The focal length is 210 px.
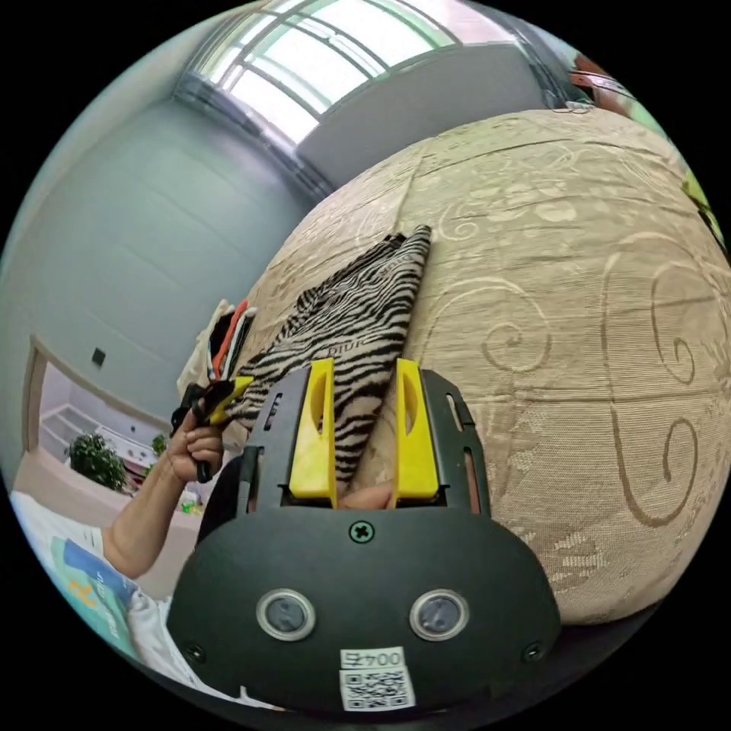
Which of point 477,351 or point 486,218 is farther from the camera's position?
point 486,218

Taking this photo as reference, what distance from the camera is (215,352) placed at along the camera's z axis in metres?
0.80

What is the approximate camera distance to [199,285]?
5.113 feet

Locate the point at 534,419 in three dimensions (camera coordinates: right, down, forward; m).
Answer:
(0.143, 0.043, 0.147)

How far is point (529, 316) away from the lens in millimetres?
185

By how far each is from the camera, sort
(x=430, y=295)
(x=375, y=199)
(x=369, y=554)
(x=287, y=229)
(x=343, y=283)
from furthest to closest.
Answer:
1. (x=287, y=229)
2. (x=375, y=199)
3. (x=343, y=283)
4. (x=430, y=295)
5. (x=369, y=554)

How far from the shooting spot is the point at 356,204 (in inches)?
32.02

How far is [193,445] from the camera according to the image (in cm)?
30.0

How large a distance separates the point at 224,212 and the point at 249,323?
184.1 centimetres

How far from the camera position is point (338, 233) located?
0.73 metres

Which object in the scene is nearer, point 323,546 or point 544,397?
point 323,546

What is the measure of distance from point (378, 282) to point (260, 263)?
226.5cm

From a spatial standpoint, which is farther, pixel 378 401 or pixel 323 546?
pixel 378 401

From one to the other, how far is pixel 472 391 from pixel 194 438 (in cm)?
45.2

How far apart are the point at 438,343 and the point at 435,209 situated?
1.279ft

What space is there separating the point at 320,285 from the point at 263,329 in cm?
39.1

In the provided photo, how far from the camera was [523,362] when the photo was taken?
17.4 centimetres

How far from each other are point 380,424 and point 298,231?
1669 millimetres

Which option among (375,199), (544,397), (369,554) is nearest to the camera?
(369,554)

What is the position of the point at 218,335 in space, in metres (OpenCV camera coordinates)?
(-0.689, -0.158, 0.832)

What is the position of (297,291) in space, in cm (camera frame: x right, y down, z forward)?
(-25.0, -27.6, 69.5)

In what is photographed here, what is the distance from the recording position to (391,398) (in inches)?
10.01

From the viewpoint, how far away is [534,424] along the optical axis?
0.476ft
